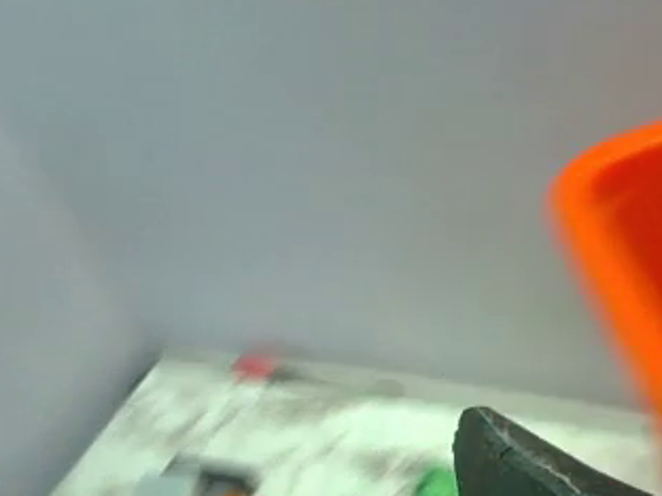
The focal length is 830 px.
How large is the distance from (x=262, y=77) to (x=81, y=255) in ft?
1.359

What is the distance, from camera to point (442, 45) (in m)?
0.616

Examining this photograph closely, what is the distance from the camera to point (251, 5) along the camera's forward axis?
66.6 centimetres

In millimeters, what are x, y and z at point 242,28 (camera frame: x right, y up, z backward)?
(-73, 177, -687)

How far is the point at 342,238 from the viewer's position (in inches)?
31.44

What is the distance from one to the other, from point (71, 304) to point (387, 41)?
553mm

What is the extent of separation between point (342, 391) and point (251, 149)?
0.946ft

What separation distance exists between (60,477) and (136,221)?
334 mm

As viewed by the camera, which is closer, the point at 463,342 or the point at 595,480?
the point at 595,480

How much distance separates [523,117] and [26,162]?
0.580 m

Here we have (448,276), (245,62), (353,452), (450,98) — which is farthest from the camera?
(353,452)

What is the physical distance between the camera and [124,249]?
38.73 inches

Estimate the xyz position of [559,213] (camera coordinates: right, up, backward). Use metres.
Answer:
(0.102, 0.015, -0.388)

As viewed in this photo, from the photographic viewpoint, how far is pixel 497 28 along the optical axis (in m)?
0.589

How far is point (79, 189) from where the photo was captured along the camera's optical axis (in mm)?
945

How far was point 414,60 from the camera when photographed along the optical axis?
0.634m

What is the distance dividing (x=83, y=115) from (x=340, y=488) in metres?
0.458

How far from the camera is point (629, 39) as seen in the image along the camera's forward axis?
1.816 ft

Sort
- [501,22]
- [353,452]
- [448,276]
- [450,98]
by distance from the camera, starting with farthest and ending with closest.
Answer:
[353,452] → [448,276] → [450,98] → [501,22]

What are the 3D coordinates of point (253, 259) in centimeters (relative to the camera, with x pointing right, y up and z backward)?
(-8.3, -1.3, -88.2)

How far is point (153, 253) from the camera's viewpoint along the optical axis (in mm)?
962

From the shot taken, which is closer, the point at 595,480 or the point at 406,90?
the point at 595,480

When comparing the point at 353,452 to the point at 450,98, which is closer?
the point at 450,98
